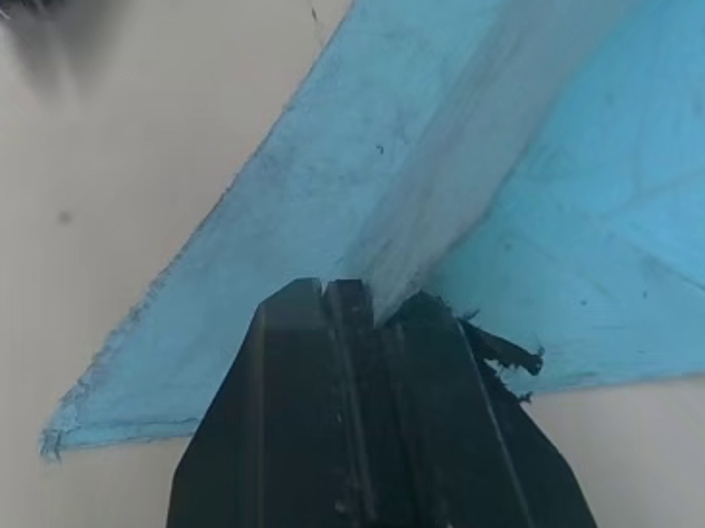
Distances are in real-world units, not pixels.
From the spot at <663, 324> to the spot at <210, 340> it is 2.2 inches.
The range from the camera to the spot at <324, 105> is 4.4 inches.
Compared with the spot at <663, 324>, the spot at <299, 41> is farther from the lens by 0.8 inches.
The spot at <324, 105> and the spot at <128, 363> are 1.8 inches apart.
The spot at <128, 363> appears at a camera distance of 4.0 inches.
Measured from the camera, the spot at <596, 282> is 3.9 inches away.
